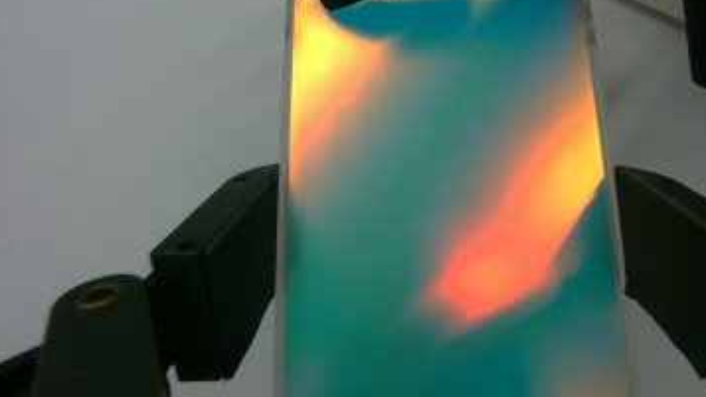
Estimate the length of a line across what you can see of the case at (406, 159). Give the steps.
Real span ≈ 6.4 cm
Edges: (287, 159), (602, 159)
Span in pixels = 602 − 287 = 315 px
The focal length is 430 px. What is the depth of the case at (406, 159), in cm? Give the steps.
Depth = focal length × real span ÷ span in pixels = 430 × 6.4 ÷ 315 = 8.7 cm
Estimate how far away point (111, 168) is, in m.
0.205
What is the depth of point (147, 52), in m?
0.249
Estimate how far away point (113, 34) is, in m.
0.258
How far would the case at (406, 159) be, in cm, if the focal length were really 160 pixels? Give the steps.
Depth = focal length × real span ÷ span in pixels = 160 × 6.4 ÷ 315 = 3.3 cm
